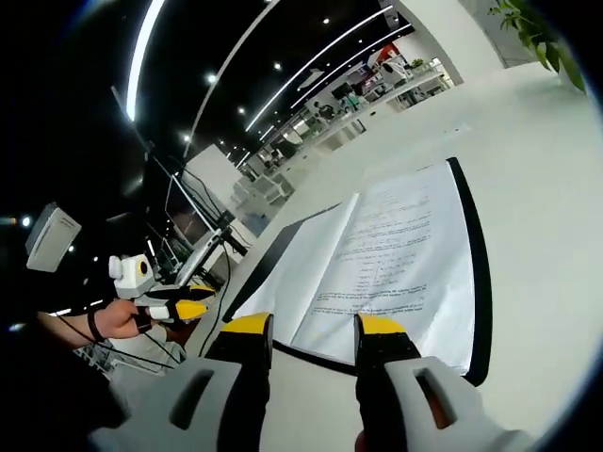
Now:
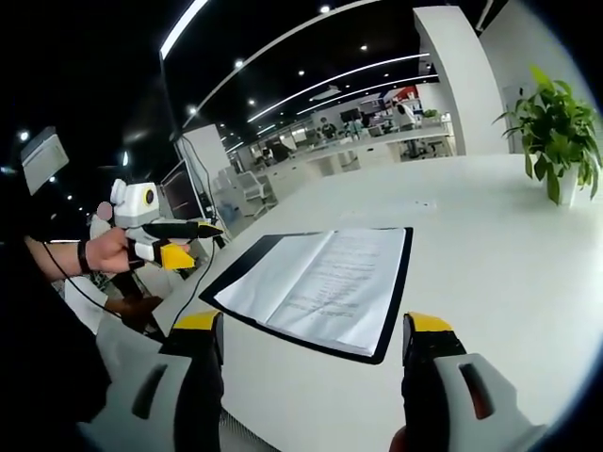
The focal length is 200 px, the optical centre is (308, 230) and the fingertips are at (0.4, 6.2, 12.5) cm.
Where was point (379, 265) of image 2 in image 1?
[434, 213]
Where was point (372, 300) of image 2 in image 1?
[445, 272]
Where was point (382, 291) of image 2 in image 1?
[457, 249]
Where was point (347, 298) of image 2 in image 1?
[403, 278]
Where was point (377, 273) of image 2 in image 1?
[437, 226]
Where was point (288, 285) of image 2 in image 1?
[315, 281]
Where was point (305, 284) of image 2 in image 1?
[337, 274]
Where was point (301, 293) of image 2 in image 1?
[332, 288]
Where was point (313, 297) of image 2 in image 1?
[351, 290]
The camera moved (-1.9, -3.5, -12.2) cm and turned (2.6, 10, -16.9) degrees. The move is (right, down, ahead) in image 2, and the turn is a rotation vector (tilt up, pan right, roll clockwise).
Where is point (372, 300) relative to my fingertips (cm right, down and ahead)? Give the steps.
Match in image 1: (445, 272)
Lens distortion: too large to triangulate
Estimated depth ≈ 27.5 cm
Right of the camera ≈ 9.5 cm
Down from the camera ≈ 10.6 cm
From the fingertips = (right, down, depth) - fingertips = (9.5, 10.6, 27.5) - (0.4, 6.2, 12.5) = (9.1, 4.4, 15.0) cm
Is that point where the fingertips would close? no
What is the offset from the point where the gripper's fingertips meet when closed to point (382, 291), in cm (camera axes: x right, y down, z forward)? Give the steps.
Match in image 1: (457, 249)
Lens distortion: too large to triangulate
Estimated depth ≈ 28.4 cm
Right of the camera ≈ 11.5 cm
Down from the camera ≈ 9.5 cm
From the fingertips = (right, down, depth) - fingertips = (11.5, 9.5, 28.4) - (0.4, 6.2, 12.5) = (11.1, 3.3, 15.9) cm
Is that point where the fingertips would close? no
